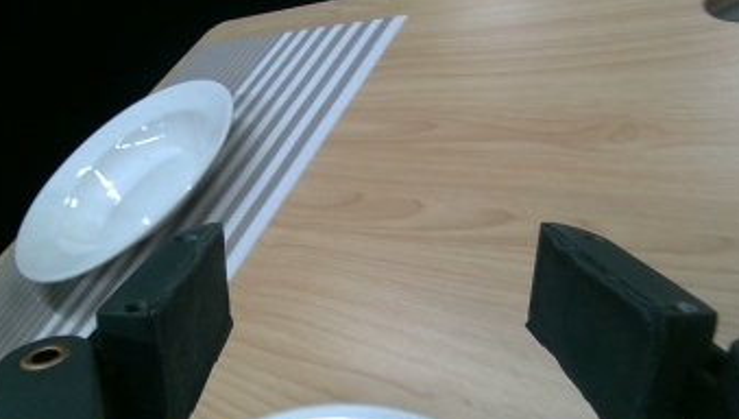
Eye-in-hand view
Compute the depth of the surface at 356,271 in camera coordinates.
25.1cm
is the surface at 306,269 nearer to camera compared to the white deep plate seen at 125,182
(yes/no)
yes
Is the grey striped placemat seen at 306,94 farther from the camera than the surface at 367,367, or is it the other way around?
the grey striped placemat seen at 306,94
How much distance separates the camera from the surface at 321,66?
41.4cm
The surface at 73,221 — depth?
38.2cm
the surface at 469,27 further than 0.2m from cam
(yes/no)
yes
